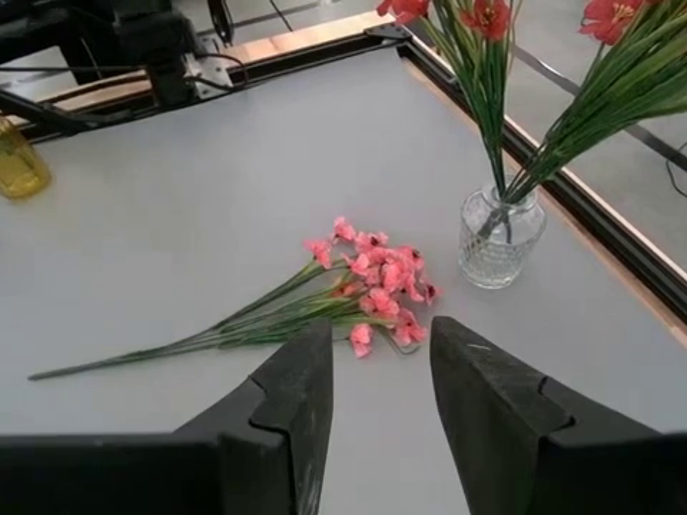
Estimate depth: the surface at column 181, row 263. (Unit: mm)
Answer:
510 millimeters
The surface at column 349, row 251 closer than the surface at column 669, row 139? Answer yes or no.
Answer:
Yes
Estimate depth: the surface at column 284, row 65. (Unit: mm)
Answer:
792 millimeters
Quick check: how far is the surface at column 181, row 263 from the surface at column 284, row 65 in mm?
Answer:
447 millimeters
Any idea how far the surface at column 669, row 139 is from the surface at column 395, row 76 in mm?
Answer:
1928 millimeters
